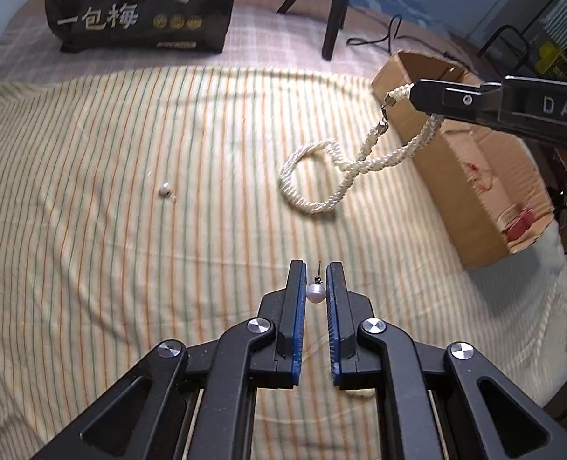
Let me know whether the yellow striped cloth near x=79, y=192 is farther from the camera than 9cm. yes
